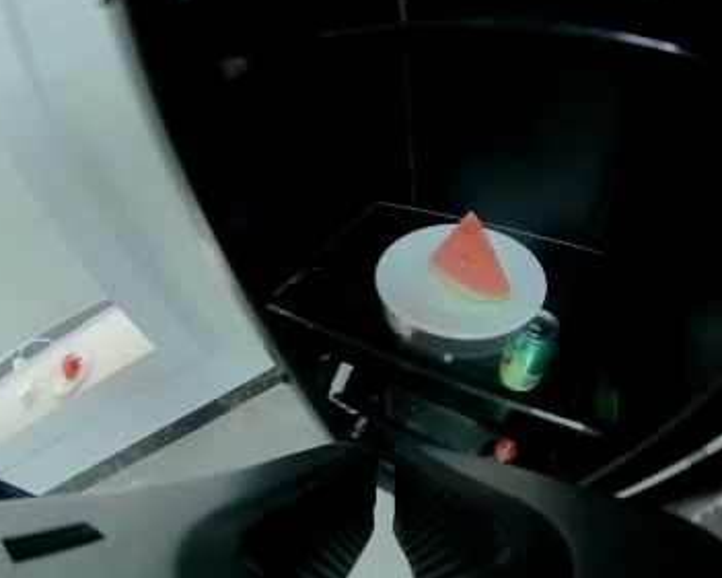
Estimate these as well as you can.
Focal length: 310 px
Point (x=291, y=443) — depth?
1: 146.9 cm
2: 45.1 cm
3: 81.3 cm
3
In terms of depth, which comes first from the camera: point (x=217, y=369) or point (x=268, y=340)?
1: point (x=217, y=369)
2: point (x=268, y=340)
2
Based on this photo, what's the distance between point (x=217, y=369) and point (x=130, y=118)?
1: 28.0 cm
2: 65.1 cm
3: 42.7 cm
2
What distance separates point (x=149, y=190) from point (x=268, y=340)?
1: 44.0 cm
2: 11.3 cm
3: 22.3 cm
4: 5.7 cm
1
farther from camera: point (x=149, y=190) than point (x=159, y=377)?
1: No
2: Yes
1
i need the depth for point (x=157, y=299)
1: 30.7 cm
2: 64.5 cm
2
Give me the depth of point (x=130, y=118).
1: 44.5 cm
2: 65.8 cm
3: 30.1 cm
1
